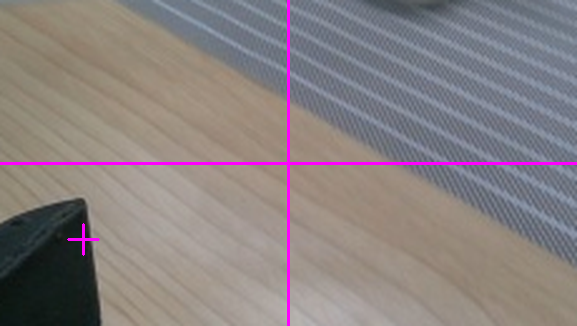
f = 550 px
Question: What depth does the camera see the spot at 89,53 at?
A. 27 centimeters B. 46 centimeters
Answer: A. 27 centimeters

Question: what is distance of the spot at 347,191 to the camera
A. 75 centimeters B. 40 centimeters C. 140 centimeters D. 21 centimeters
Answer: D. 21 centimeters

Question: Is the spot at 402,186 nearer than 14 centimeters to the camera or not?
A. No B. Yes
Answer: A. No

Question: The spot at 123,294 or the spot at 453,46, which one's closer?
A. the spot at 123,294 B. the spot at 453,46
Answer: A. the spot at 123,294

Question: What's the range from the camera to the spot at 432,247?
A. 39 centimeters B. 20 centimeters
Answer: B. 20 centimeters

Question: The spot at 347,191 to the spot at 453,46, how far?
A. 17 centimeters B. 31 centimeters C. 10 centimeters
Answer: C. 10 centimeters

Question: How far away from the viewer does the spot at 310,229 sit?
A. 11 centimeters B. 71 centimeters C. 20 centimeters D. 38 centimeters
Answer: C. 20 centimeters

